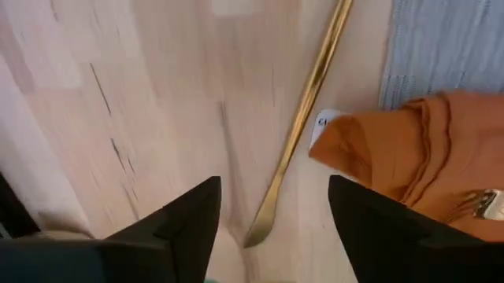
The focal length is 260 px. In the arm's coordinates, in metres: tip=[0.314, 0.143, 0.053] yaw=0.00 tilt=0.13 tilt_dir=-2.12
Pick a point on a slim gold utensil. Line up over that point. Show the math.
Slim gold utensil: pixel (303, 118)
Where the gripper would land: (276, 135)
Error right in the picture ~ 0.016 m
Error up in the picture ~ 0.012 m
Picture right, in the arm's axes = (cos(yaw), sin(yaw)) = (cos(0.00), sin(0.00)) = (1.000, 0.000)
Picture up, in the arm's axes = (-sin(yaw), cos(yaw)) = (0.000, 1.000)
Move = error right * picture right + error up * picture up = 0.016 * (1.000, 0.000) + 0.012 * (0.000, 1.000) = (0.016, 0.012) m
Goal = tip + move = (0.314, 0.143) + (0.016, 0.012) = (0.330, 0.155) m
Distance to move = sqrt(0.016**2 + 0.012**2) = 0.02000 m
Already lined up (within 0.02 m)? 0.02000 >= 0.02, so no
